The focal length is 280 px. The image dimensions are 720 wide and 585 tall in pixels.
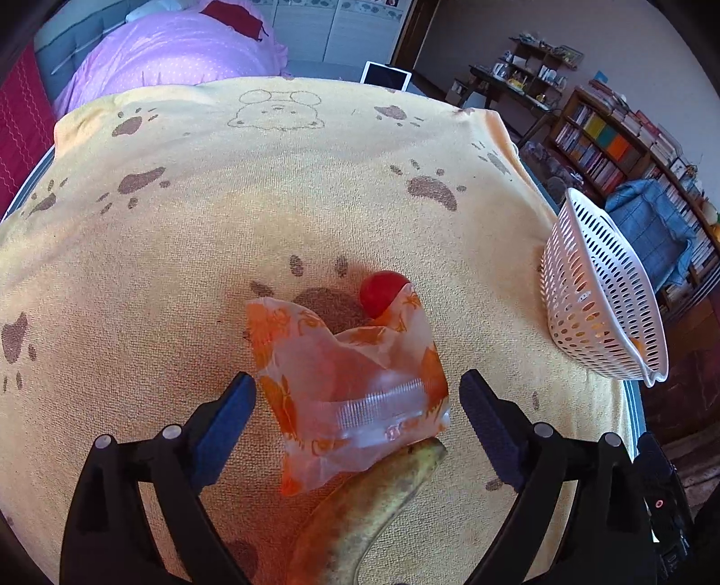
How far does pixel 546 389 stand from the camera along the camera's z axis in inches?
6.24

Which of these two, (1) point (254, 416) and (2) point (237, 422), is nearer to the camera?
(2) point (237, 422)

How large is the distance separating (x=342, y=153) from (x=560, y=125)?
7.852 feet

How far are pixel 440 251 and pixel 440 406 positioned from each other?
4.66 inches

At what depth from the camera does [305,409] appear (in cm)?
8.7

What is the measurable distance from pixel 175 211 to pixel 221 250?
0.046 meters

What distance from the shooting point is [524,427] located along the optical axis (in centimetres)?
6.8

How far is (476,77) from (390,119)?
121.96 inches

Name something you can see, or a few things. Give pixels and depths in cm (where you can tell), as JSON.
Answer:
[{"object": "red tomato", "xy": [380, 292], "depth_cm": 13.9}, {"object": "spotted banana", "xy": [360, 518], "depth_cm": 8.0}, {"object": "yellow paw-print towel", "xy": [225, 202], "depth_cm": 15.7}, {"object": "orange-printed plastic bag", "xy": [347, 387], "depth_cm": 8.5}, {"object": "basket", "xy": [598, 287]}]

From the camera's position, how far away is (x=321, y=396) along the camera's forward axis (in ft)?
0.282

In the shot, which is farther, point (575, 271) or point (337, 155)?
point (337, 155)

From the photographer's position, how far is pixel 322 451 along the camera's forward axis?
0.082m

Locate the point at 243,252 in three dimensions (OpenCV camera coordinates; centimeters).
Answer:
(-6.6, -2.6, 14.9)

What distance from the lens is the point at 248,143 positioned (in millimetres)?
199

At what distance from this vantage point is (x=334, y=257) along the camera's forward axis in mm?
166

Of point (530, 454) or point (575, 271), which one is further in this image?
point (575, 271)

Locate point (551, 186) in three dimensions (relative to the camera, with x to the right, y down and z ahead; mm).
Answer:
(1272, -724, 1391)

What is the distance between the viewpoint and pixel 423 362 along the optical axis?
3.75 inches
